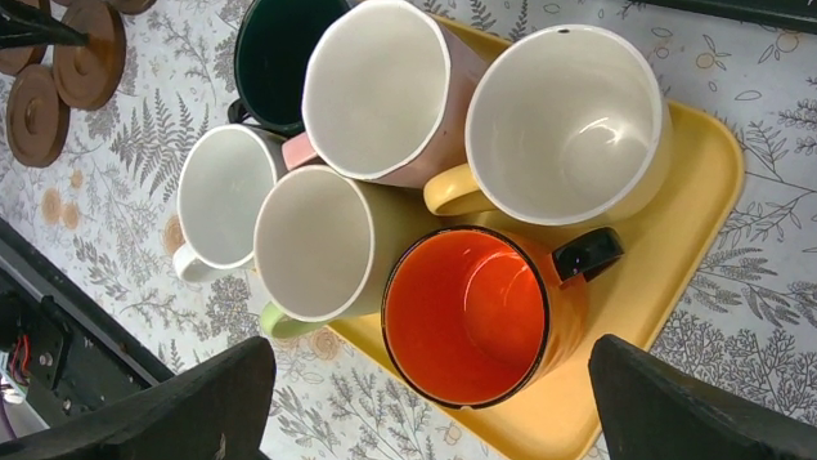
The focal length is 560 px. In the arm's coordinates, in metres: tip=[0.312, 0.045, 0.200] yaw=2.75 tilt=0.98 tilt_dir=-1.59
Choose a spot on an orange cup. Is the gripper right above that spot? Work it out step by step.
Orange cup: at (470, 312)
Spot straight below the gripper: (558, 321)
Error right in the picture ~ -0.073 m
Error up in the picture ~ 0.000 m
Picture right, in the arm's axes = (cos(yaw), sin(yaw)) = (cos(2.75), sin(2.75)) = (-0.924, 0.382)
Picture up, in the arm's axes = (-sin(yaw), cos(yaw)) = (-0.382, -0.924)
Move = error right * picture right + error up * picture up = -0.073 * (-0.924, 0.382) + 0.000 * (-0.382, -0.924) = (0.067, -0.028) m
Goal = tip + move = (0.312, 0.045) + (0.067, -0.028) = (0.379, 0.017) m
Length of the move = sqrt(0.067**2 + (-0.028)**2) = 0.073 m
Lined up (within 0.02 m)? 0.073 >= 0.02, so no
